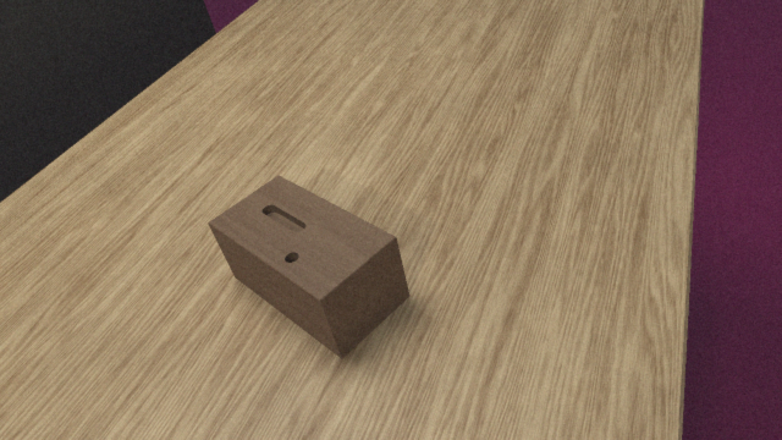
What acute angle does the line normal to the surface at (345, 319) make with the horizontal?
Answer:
0°
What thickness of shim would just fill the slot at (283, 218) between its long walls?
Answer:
1.0 cm
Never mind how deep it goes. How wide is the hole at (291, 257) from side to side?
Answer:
0.9 cm
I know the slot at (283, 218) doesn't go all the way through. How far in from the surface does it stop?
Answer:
0.7 cm
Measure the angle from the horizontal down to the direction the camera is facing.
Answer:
40°
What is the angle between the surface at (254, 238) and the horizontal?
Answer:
0°
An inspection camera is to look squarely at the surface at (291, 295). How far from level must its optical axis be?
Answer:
0°
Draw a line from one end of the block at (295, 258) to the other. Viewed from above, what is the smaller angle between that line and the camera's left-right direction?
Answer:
44°
